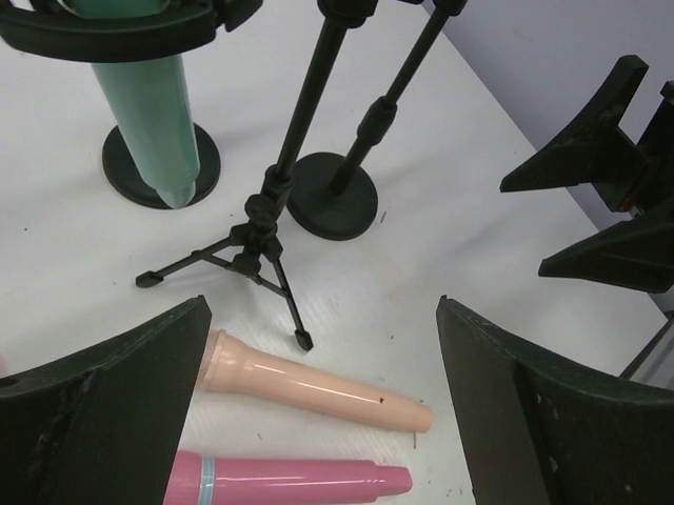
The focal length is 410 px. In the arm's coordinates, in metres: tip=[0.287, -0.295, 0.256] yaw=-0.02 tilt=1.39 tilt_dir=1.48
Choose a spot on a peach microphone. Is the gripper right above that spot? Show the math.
Peach microphone: at (233, 367)
Where the gripper would land: (234, 407)
Error right in the picture ≈ -0.009 m
Error up in the picture ≈ 0.023 m
Picture right, in the arm's axes = (cos(yaw), sin(yaw)) = (cos(-0.02), sin(-0.02)) = (1.000, -0.020)
Picture up, in the arm's axes = (-sin(yaw), cos(yaw)) = (0.020, 1.000)
Move = error right · picture right + error up · picture up = -0.009 · (1.000, -0.020) + 0.023 · (0.020, 1.000) = (-0.009, 0.023) m
Target = tip + move = (0.287, -0.295) + (-0.009, 0.023) = (0.278, -0.272) m
Length of the move = √((-0.009)² + 0.023²) = 0.025 m
Lined up (within 0.02 m)? 0.025 ≥ 0.02, so no
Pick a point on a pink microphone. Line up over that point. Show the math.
Pink microphone: at (202, 479)
Where the gripper would land: (234, 407)
Error right in the picture ≈ -0.021 m
Error up in the picture ≈ -0.054 m
Picture right, in the arm's axes = (cos(yaw), sin(yaw)) = (cos(-0.02), sin(-0.02)) = (1.000, -0.020)
Picture up, in the arm's axes = (-sin(yaw), cos(yaw)) = (0.020, 1.000)
Move = error right · picture right + error up · picture up = -0.021 · (1.000, -0.020) + (-0.054) · (0.020, 1.000) = (-0.022, -0.054) m
Target = tip + move = (0.287, -0.295) + (-0.022, -0.054) = (0.265, -0.349) m
Length of the move = √((-0.022)² + (-0.054)²) = 0.058 m
Lined up before moving (within 0.02 m)? 0.058 ≥ 0.02, so no
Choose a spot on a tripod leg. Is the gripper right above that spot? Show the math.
Tripod leg: at (149, 279)
Where the gripper would land: (234, 407)
Error right in the picture ≈ -0.086 m
Error up in the picture ≈ 0.096 m
Picture right, in the arm's axes = (cos(yaw), sin(yaw)) = (cos(-0.02), sin(-0.02)) = (1.000, -0.020)
Picture up, in the arm's axes = (-sin(yaw), cos(yaw)) = (0.020, 1.000)
Move = error right · picture right + error up · picture up = -0.086 · (1.000, -0.020) + 0.096 · (0.020, 1.000) = (-0.084, 0.098) m
Target = tip + move = (0.287, -0.295) + (-0.084, 0.098) = (0.203, -0.197) m
Length of the move = √((-0.084)² + 0.098²) = 0.129 m
Lined up (within 0.02 m)? 0.129 ≥ 0.02, so no
